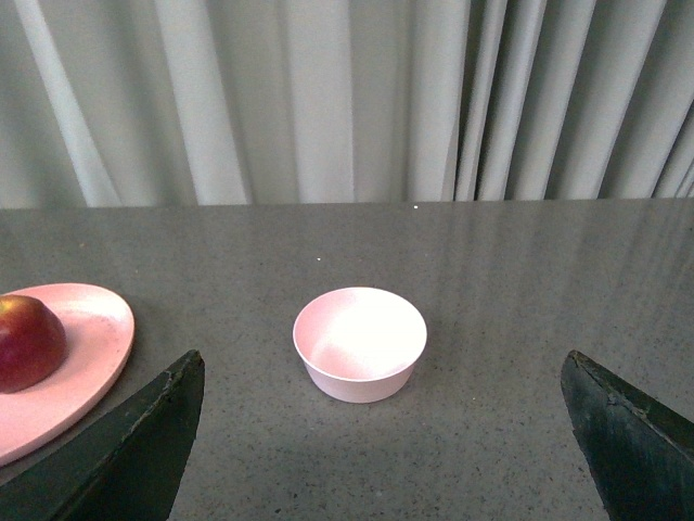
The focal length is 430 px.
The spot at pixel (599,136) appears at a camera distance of 65.3 centimetres.
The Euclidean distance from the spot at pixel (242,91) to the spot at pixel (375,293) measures 41.0 centimetres.
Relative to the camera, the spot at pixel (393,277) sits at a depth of 54.9 centimetres.
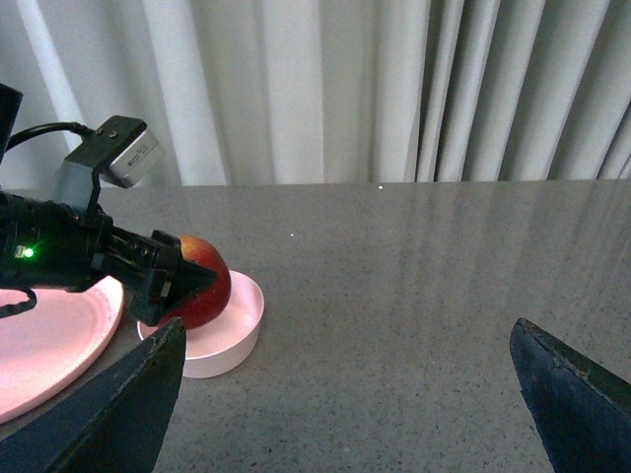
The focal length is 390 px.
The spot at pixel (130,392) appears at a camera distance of 7.5 centimetres.
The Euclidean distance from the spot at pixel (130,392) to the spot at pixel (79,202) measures 22.9 centimetres.
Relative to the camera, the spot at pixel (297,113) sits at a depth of 66.5 centimetres.
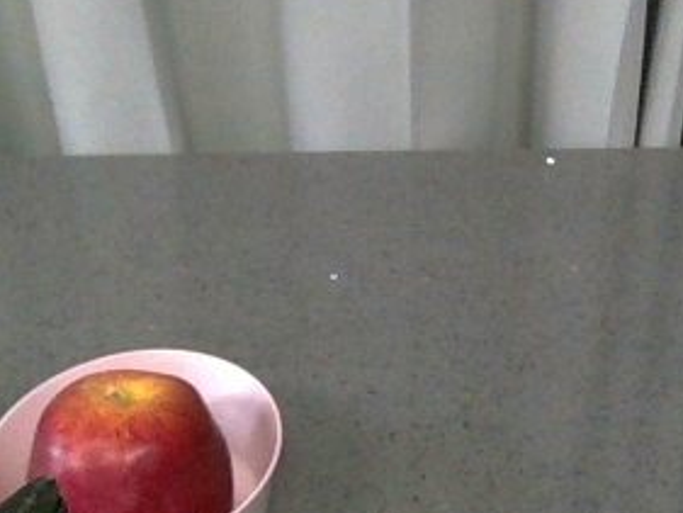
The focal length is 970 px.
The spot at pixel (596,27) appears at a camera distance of 66.8 centimetres.
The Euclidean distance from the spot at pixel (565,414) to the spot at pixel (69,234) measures 35.1 centimetres.
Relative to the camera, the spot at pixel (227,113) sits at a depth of 76.3 centimetres.
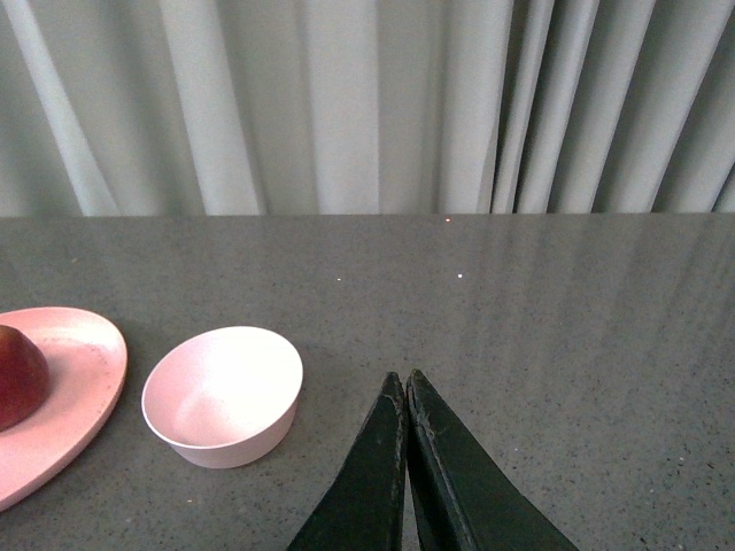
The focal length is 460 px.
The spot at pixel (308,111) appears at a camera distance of 63.3 centimetres.
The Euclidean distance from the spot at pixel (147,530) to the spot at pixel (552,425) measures 30.8 centimetres.
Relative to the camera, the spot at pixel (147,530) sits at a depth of 30.0 centimetres.
